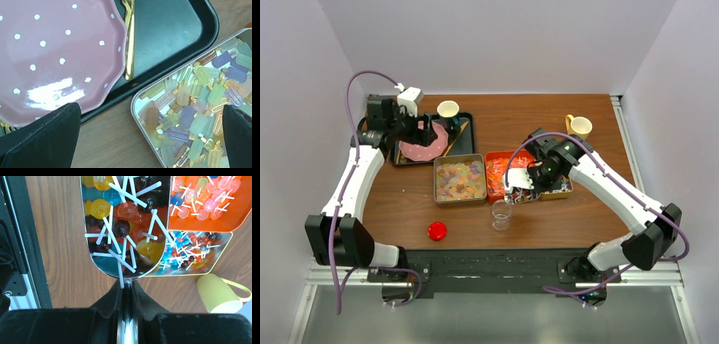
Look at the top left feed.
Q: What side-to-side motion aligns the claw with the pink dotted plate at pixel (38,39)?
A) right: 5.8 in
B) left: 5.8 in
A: B
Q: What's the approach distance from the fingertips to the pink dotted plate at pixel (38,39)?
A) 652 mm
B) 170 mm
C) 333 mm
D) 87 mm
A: B
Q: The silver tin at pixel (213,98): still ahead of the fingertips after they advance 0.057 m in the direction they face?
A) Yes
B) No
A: A
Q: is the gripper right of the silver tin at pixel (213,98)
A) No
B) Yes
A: A
